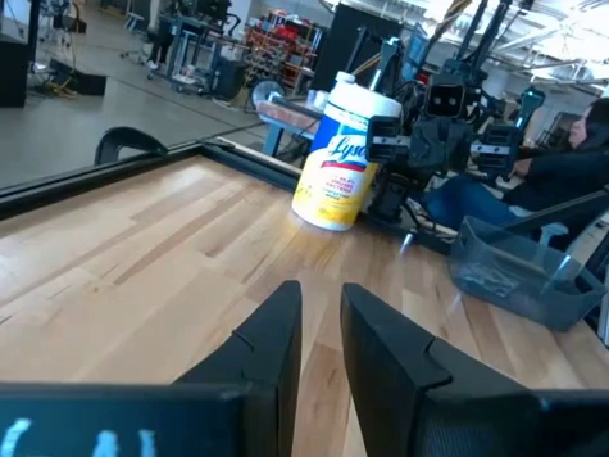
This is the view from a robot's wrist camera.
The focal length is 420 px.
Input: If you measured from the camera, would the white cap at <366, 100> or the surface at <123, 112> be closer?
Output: The white cap at <366, 100>, by the look of it.
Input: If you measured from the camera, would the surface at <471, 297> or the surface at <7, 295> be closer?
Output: The surface at <7, 295>, by the look of it.
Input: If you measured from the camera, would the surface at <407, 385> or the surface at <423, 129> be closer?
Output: The surface at <407, 385>, by the look of it.
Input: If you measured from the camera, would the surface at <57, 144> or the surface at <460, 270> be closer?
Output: The surface at <460, 270>, by the look of it.
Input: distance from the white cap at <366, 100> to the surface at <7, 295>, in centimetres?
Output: roughly 47.6 centimetres
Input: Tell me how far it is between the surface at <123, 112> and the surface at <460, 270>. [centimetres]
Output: Approximately 403.1 centimetres.
